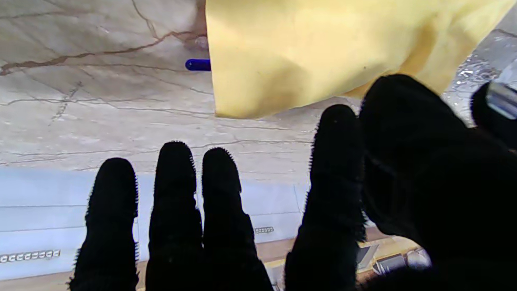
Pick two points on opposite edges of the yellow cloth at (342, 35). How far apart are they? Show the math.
Actual size ≈ 14.6 cm
Edge pixels: (209, 49), (500, 19)
Size in the image = sqrt((500 - 209)^2 + (49 - 19)^2) = 293 px
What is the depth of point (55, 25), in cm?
12.4
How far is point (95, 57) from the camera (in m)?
0.148
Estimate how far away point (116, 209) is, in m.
0.107
